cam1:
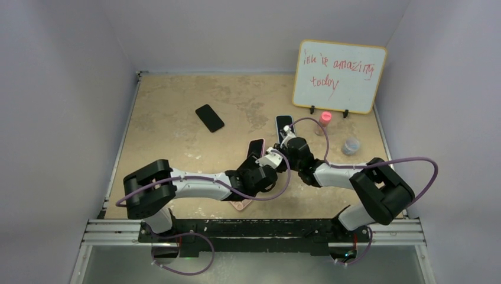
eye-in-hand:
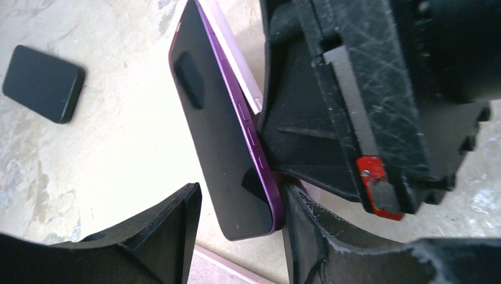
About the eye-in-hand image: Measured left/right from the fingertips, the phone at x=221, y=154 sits 1.2 centimeters to the left.
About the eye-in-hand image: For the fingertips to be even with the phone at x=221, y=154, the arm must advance 1.9 centimeters.
